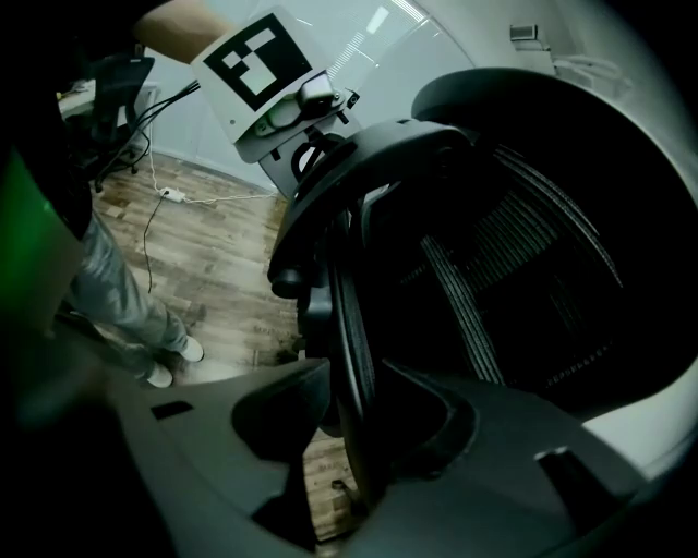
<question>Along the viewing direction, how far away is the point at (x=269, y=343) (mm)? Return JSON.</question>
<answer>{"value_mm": 871}</answer>
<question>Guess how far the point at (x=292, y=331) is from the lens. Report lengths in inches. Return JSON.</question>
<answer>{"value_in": 39.1}</answer>
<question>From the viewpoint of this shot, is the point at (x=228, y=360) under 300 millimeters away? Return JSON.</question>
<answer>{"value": false}</answer>
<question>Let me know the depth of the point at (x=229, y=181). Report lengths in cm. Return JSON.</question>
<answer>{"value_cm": 129.7}</answer>
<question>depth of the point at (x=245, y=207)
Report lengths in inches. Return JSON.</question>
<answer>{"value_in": 50.1}</answer>
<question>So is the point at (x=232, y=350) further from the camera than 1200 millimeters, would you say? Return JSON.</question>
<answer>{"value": false}</answer>
